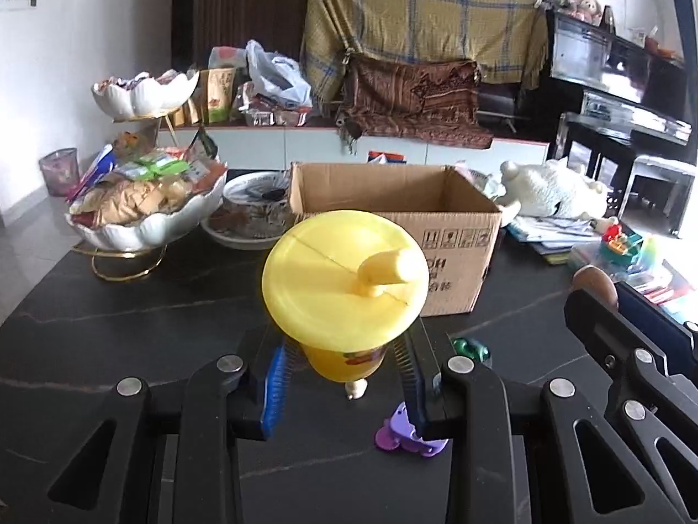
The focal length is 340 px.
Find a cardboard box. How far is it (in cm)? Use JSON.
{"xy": [449, 218], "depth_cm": 34.2}
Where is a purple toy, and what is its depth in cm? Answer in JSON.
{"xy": [397, 432], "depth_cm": 24.4}
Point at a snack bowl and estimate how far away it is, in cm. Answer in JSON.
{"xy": [154, 230], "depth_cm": 38.4}
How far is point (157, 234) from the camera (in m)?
0.39
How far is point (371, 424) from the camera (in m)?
0.28
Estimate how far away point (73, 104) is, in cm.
186.6
